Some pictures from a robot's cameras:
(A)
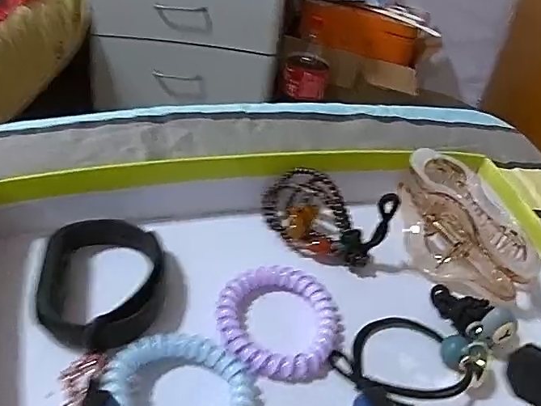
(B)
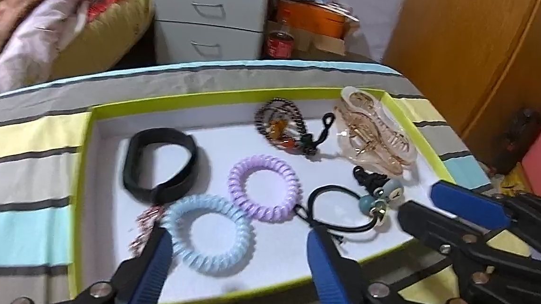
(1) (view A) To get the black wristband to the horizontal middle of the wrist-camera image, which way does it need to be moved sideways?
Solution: right
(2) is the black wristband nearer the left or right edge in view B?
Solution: left
